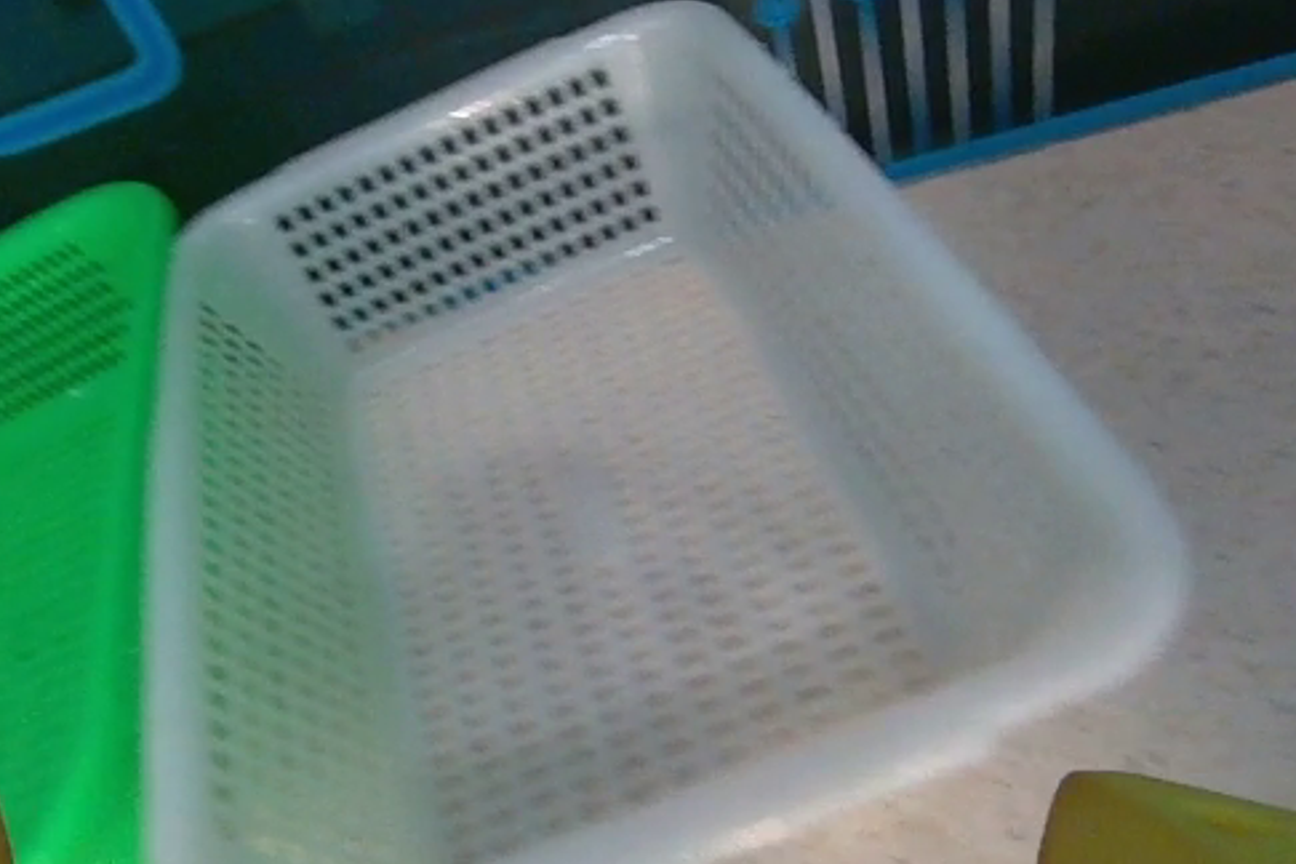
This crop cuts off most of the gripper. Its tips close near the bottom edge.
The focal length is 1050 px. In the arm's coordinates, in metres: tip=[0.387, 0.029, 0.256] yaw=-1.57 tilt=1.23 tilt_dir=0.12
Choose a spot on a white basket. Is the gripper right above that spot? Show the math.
White basket: pixel (622, 510)
Spot straight below the gripper: below the picture
Gap right in the picture ≈ -0.036 m
Gap up in the picture ≈ 0.225 m
Picture right, in the arm's axes = (cos(yaw), sin(yaw)) = (cos(-1.57), sin(-1.57)) = (0.001, -1.000)
Picture up, in the arm's axes = (-sin(yaw), cos(yaw)) = (1.000, 0.001)
Move = gap right × picture right + gap up × picture up = -0.036 × (0.001, -1.000) + 0.225 × (1.000, 0.001) = (0.225, 0.036) m
Goal = tip + move = (0.387, 0.029) + (0.225, 0.036) = (0.612, 0.065) m
Distance to move = √(0.225² + 0.036²) = 0.228 m
Lined up (within 0.02 m)? 0.228 ≥ 0.02, so no
